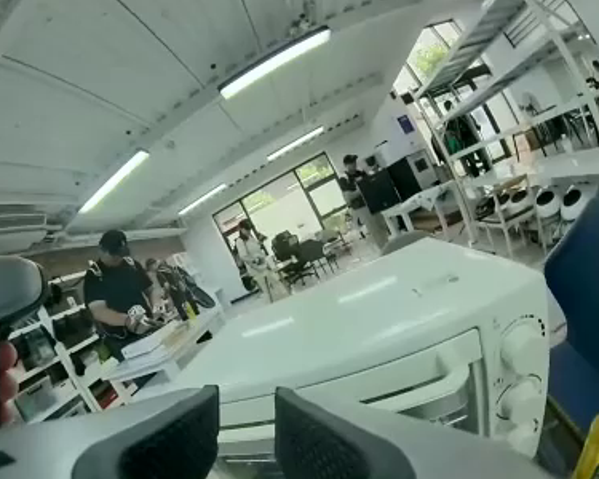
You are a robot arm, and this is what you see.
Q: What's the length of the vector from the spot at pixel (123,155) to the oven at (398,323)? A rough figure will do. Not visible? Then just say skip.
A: 11 feet.
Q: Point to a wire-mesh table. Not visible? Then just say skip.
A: skip
